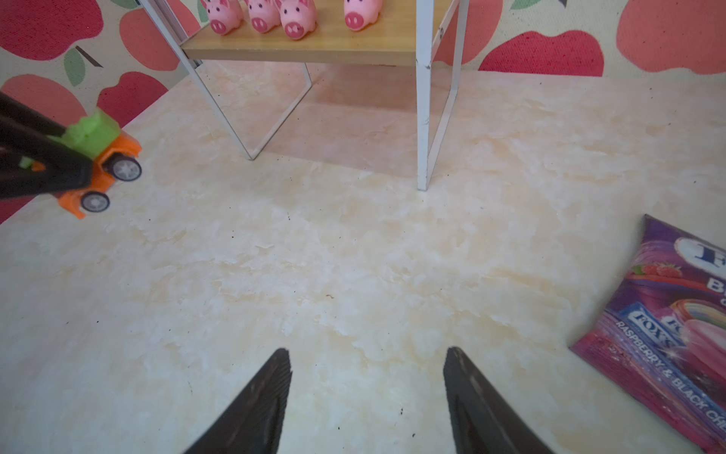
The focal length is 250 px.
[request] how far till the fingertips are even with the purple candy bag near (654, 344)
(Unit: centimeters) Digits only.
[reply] 6.0
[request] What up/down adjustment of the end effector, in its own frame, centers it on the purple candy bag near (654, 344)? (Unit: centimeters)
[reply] down: 7.2
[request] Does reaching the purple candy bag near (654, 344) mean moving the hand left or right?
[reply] right
